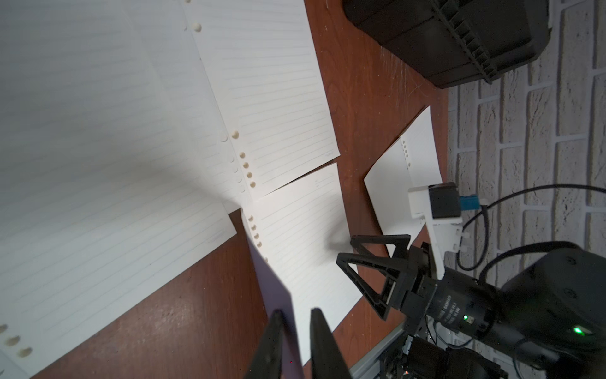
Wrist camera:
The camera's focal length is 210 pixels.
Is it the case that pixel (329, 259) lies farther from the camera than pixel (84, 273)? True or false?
True.
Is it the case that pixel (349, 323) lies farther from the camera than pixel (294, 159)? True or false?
True.
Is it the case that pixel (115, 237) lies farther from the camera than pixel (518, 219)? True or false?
False.
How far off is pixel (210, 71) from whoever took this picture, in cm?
18.9
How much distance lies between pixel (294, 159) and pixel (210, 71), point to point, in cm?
11.6
